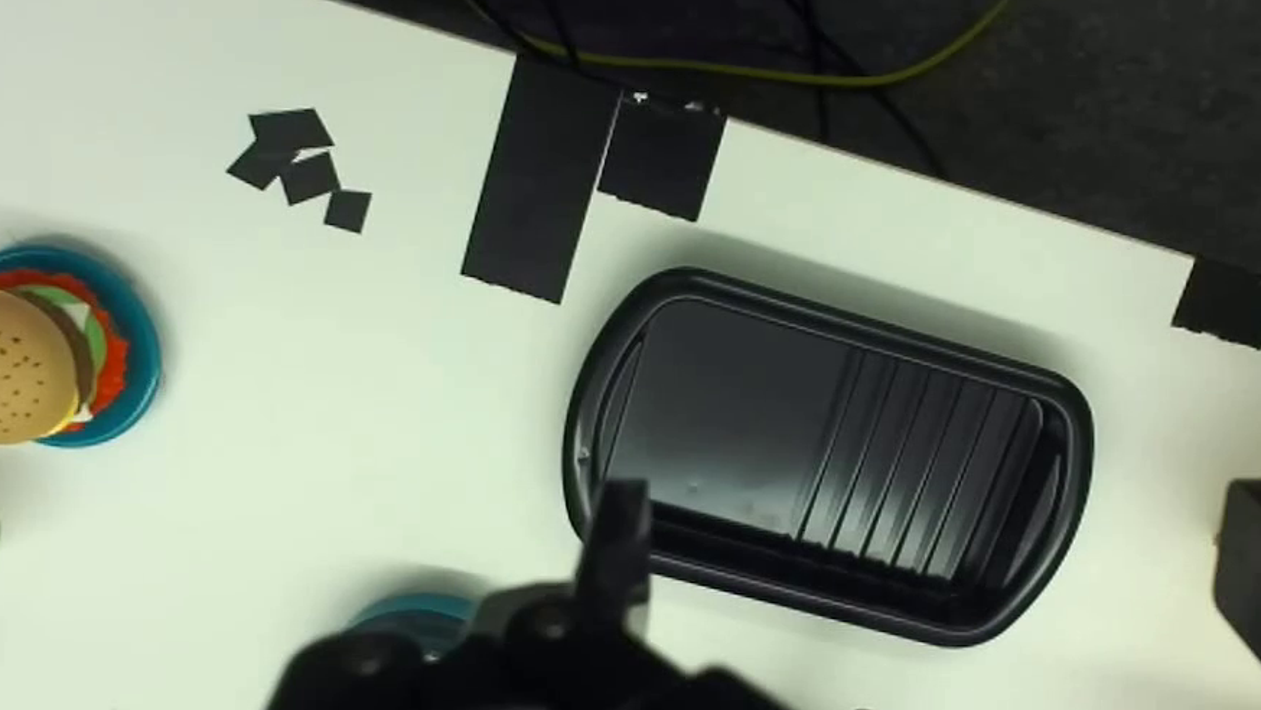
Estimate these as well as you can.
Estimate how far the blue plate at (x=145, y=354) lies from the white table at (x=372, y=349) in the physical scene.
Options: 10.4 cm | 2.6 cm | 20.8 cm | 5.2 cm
10.4 cm

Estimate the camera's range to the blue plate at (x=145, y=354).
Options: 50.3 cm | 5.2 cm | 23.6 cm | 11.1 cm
50.3 cm

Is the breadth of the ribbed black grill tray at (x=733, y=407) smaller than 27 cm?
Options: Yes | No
Yes

